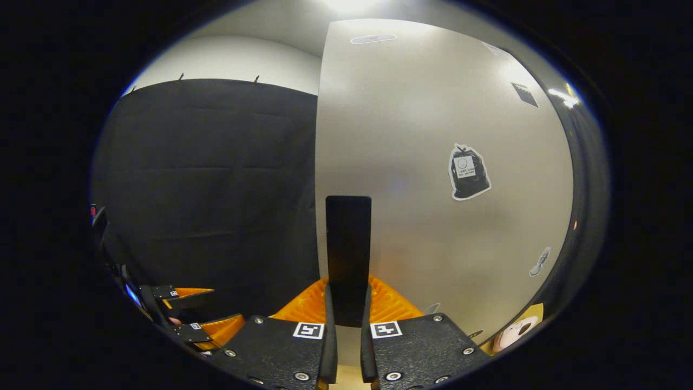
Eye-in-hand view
### Does the spot at pixel 469,296 lie beyond 5 centimeters of the camera?
(a) Yes
(b) No
a

### Estimate how far from the lens the cabinet door seen at 433,179 is.
(a) 12.8 centimeters
(b) 6.0 centimeters
(c) 27.6 centimeters
a

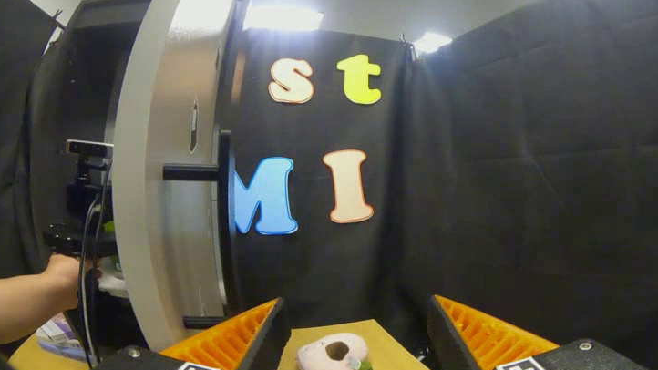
### Does the pink coaster seen at 332,362 lie beyond 80 centimeters of the camera?
(a) Yes
(b) No
b

### Estimate how far from the lens the spot at pixel 410,8 is.
(a) 85.1 centimeters
(b) 167.1 centimeters
b

